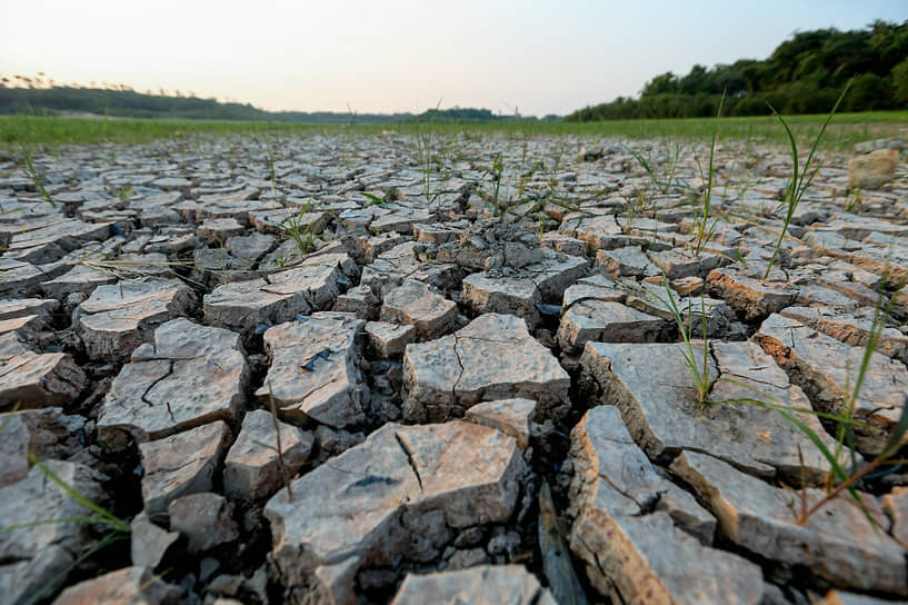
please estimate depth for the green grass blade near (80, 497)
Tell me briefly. I'd estimate 0.271 metres.
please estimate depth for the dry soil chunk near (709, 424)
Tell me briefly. I'd estimate 0.355 metres.
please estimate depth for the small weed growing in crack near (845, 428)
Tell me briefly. I'd estimate 0.282 metres.
